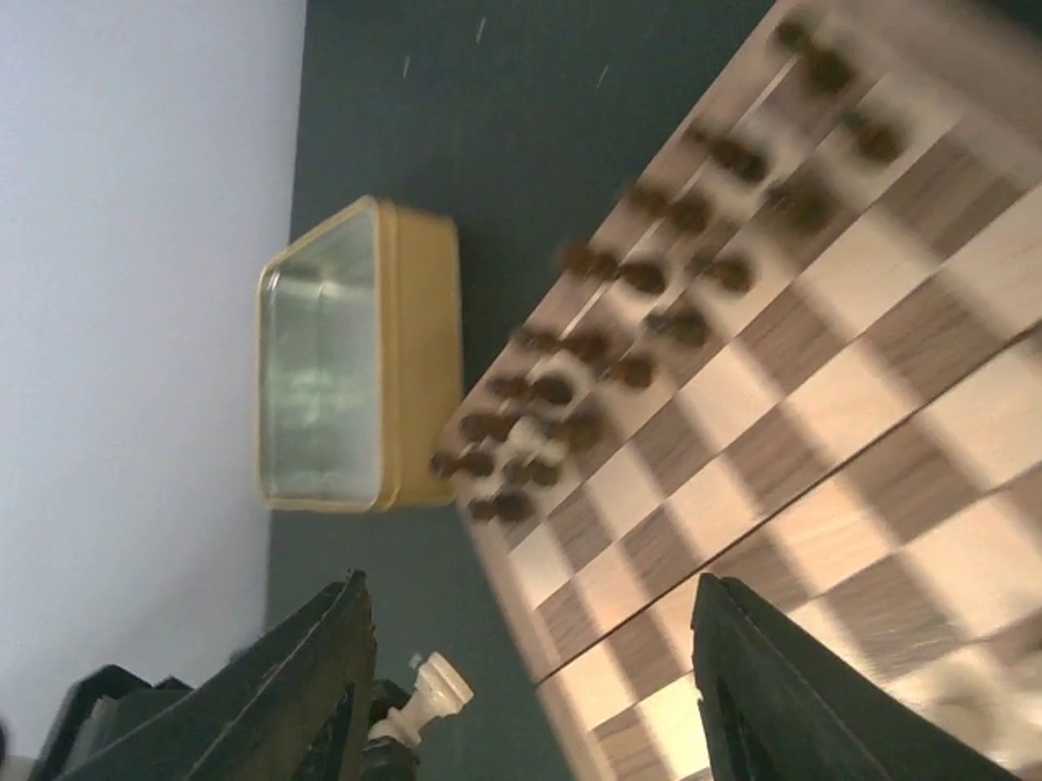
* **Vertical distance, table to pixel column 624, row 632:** 25 mm
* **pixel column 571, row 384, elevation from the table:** 25 mm
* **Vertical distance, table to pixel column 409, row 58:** 0 mm
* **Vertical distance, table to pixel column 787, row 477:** 25 mm
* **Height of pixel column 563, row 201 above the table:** 0 mm
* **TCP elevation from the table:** 173 mm
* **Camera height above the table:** 241 mm
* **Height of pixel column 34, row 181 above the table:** 191 mm
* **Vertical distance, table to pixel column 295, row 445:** 27 mm
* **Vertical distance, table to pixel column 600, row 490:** 25 mm
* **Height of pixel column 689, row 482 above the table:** 25 mm
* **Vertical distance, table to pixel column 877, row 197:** 25 mm
